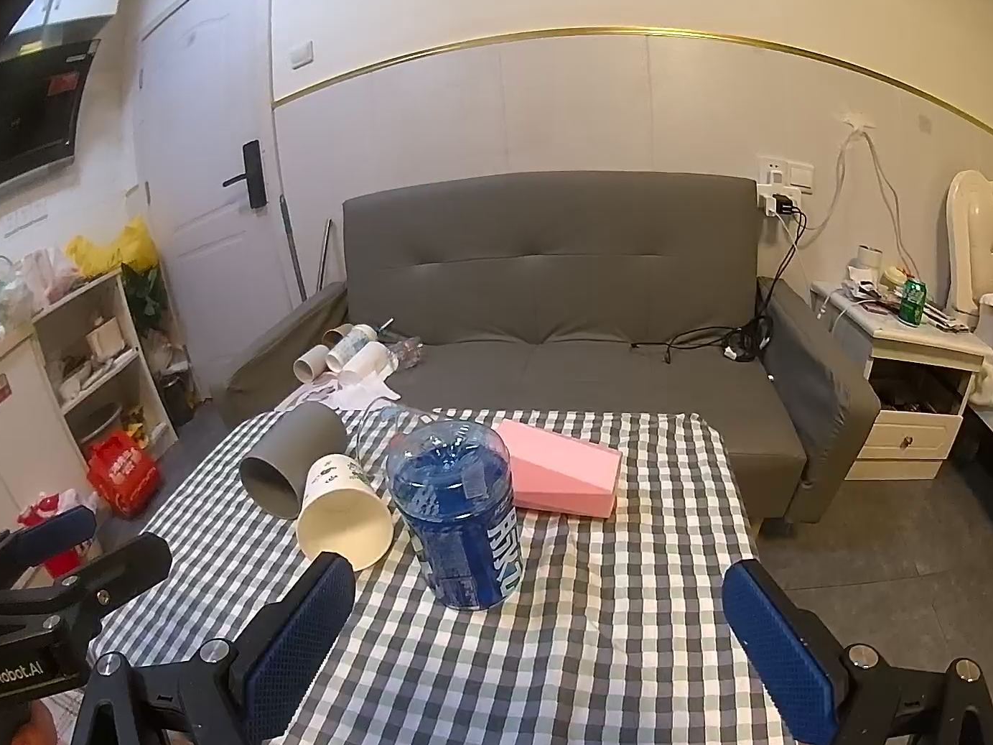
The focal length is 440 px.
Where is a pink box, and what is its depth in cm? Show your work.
Pixel: (558, 474)
Edge pixels: (548, 510), (560, 435)
Span in pixels = √((560 − 548)² + (510 − 435)²) = 76 px
Actual span ≈ 5.7 cm
Depth = focal length × actual span / span in pixels = 440 × 5.7 / 76 = 33.0 cm
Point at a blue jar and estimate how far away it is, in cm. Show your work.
Pixel: (446, 470)
Edge pixels: (406, 522), (514, 507)
Span in pixels = √((514 − 406)² + (522 − 507)²) = 109 px
Actual span ≈ 6.1 cm
Depth = focal length × actual span / span in pixels = 440 × 6.1 / 109 = 24.6 cm
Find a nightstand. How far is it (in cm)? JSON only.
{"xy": [921, 399], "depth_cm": 101.1}
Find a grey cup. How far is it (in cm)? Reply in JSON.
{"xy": [311, 432], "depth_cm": 36.3}
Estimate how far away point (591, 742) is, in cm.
19.2
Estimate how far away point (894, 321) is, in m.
0.809
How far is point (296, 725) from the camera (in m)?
0.193
